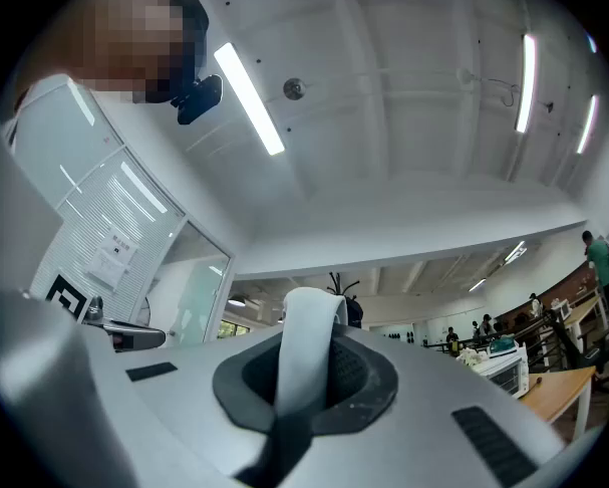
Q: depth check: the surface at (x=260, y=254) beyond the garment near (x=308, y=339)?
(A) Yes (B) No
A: A
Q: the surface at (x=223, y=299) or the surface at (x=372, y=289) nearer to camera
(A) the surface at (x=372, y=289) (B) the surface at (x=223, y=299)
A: B
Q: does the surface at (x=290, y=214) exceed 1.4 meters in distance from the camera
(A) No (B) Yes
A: B
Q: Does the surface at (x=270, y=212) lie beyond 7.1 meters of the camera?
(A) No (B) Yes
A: A
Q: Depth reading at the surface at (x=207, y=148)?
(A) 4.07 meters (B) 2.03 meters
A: B
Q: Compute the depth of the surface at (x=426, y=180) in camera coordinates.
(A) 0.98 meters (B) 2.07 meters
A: B
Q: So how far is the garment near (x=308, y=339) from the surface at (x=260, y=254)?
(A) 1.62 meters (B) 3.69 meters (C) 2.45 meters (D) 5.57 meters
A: C
